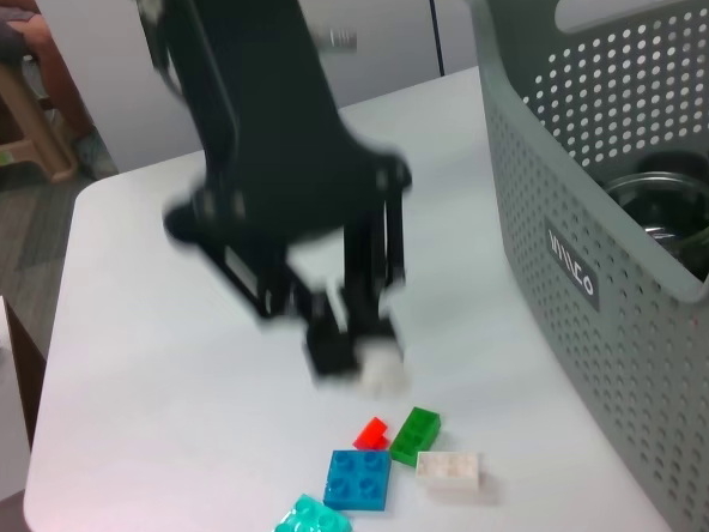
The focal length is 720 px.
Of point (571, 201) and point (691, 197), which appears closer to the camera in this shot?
point (571, 201)

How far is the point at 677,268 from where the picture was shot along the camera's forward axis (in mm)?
235

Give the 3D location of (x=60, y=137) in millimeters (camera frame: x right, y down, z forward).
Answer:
(-944, -414, 2370)

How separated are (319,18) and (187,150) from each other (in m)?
0.205

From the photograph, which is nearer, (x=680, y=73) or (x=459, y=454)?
(x=459, y=454)

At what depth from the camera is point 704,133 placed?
51.7cm

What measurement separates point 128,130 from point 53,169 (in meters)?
1.750

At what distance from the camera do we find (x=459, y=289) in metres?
0.484

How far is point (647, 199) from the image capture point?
0.464m

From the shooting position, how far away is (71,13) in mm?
719

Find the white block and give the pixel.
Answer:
(381, 366)

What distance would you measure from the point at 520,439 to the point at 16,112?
7.386 feet

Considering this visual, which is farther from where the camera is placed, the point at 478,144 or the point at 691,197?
the point at 478,144

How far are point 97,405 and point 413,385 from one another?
209 mm

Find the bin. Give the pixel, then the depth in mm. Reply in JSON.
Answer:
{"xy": [573, 255], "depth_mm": 323}

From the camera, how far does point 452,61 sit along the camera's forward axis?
2.701 ft

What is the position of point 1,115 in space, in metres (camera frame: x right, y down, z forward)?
(-1.149, -0.490, 2.410)

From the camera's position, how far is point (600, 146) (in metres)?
0.506

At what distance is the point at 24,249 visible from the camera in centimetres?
211.9
